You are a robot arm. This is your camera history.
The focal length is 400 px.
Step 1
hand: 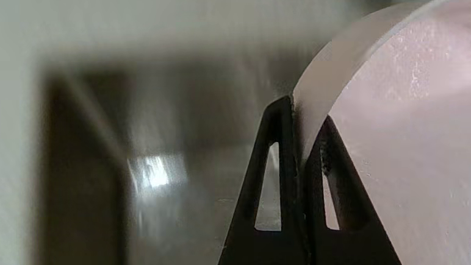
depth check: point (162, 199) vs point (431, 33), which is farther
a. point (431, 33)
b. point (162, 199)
b
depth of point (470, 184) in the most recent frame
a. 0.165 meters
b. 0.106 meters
a
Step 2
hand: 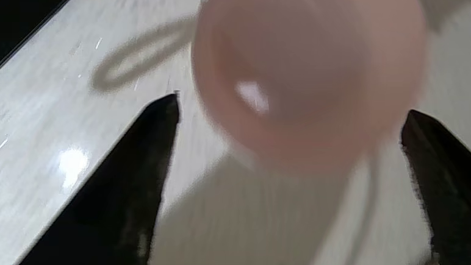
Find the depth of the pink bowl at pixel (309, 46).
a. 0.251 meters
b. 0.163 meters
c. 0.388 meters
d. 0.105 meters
a
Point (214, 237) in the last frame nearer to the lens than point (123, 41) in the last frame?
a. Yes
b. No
b
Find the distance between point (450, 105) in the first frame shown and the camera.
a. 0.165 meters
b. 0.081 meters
a
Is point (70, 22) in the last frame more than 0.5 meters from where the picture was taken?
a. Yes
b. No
b
